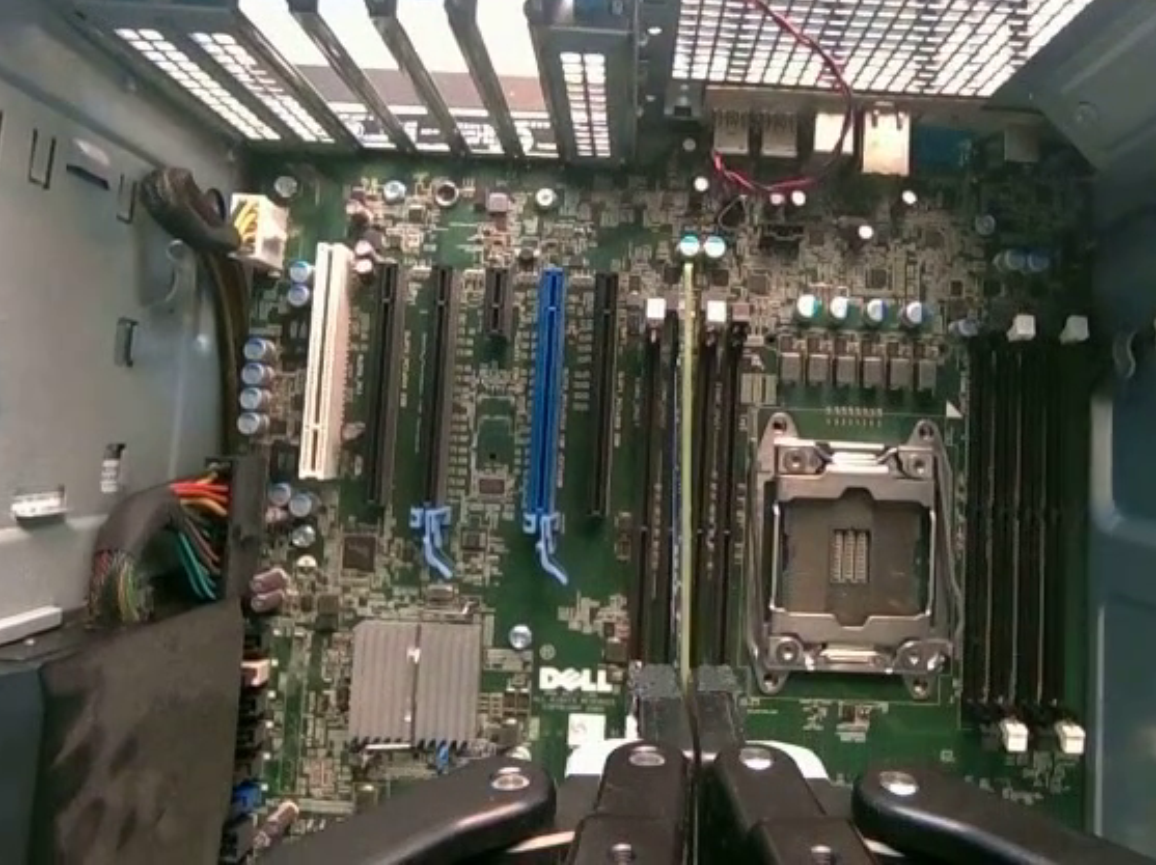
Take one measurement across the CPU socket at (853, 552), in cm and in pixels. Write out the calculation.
True size ~ 8.4 cm
Edges: (851, 672), (855, 441)
Apparent size = sqrt((855 - 851)**2 + (672 - 441)**2) = 231 px
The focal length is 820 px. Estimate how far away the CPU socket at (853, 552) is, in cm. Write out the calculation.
Depth = focal length * true size / apparent size = 820 * 8.4 / 231 = 29.8 cm
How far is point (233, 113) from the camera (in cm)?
27.8
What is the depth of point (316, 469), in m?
0.29
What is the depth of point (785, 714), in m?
0.30
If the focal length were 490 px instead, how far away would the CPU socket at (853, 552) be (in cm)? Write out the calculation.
Depth = focal length * true size / apparent size = 490 * 8.4 / 231 = 17.8 cm
